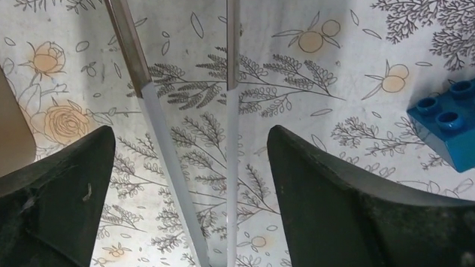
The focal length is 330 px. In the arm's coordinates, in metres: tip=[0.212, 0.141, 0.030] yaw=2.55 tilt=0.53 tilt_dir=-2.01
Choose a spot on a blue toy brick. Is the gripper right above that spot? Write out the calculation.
Blue toy brick: pixel (458, 119)
Spot straight below the gripper: (196, 109)
Offset right in the picture: about 0.115 m
Offset up in the picture: about 0.010 m (as if seen from straight overhead; perspective puts the point's pixel below the landing spot)
Picture right, in the arm's axes = (cos(yaw), sin(yaw)) = (cos(2.55), sin(2.55)) = (-0.830, 0.558)
Picture up, in the arm's axes = (-sin(yaw), cos(yaw)) = (-0.558, -0.830)
Move = offset right * picture right + offset up * picture up = 0.115 * (-0.830, 0.558) + 0.010 * (-0.558, -0.830) = (-0.101, 0.056) m
New position = tip + move = (0.212, 0.141) + (-0.101, 0.056) = (0.111, 0.197) m
Length of the move = sqrt((-0.101)^2 + 0.056^2) = 0.115 m
Lined up (within 0.02 m)? 0.115 >= 0.02, so no
